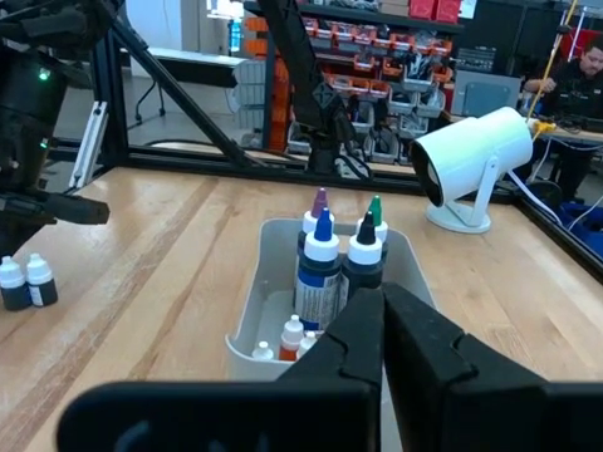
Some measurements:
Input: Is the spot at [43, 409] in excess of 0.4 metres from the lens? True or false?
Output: false
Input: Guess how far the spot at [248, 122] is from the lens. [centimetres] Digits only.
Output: 276.4
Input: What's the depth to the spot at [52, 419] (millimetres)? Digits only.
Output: 281
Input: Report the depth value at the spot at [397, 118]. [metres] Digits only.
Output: 2.221
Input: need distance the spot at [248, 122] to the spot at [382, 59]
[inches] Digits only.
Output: 39.7
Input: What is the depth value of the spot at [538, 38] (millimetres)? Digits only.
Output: 3635
